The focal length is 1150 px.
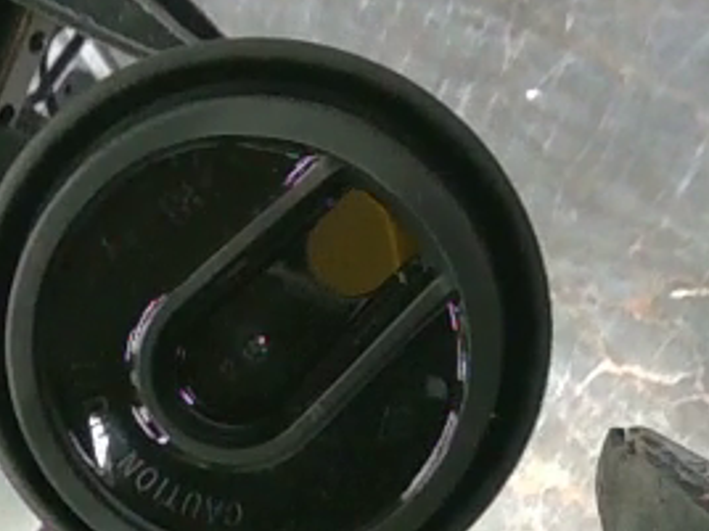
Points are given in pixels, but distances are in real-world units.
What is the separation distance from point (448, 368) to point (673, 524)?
2.05 inches

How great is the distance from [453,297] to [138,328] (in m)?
0.047

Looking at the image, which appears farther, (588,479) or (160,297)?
(588,479)

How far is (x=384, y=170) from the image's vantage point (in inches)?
6.33

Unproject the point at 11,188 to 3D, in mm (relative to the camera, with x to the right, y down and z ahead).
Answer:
(-51, -11, 167)

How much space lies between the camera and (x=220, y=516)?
17.0 cm

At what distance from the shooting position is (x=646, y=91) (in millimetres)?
473

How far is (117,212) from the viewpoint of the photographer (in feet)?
0.548

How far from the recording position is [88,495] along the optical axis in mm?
168

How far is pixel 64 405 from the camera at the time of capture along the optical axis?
0.170 metres

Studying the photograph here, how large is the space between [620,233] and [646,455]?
0.348 meters

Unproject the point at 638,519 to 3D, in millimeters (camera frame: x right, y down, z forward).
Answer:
(33, 30, 134)

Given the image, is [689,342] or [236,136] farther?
[689,342]

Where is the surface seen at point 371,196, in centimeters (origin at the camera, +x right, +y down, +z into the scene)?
(0.2, -1.0, 16.8)

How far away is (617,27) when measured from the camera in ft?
1.588

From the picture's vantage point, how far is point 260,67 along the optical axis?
166 mm

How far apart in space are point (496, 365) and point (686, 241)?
0.309 meters

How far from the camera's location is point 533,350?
0.558 ft

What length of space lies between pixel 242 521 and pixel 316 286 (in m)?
0.037

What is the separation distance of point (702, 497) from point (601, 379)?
0.357 metres

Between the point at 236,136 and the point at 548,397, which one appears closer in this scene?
the point at 236,136
